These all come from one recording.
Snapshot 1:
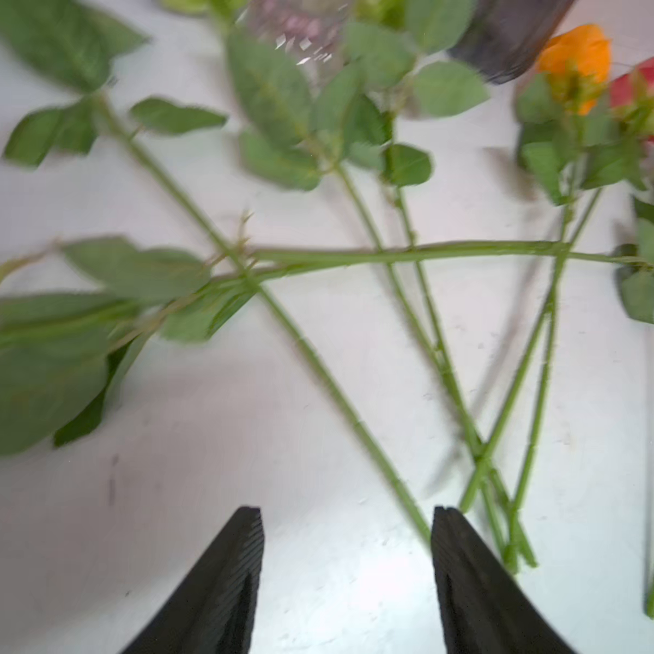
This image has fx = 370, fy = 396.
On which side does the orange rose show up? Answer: Right
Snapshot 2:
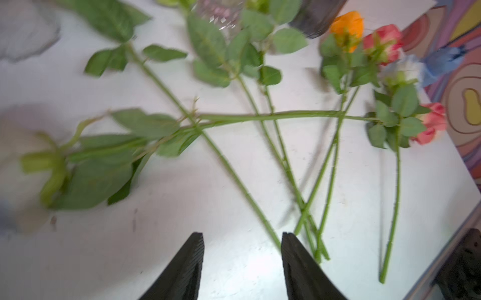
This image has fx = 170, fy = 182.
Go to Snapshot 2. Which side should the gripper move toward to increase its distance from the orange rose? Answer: Left
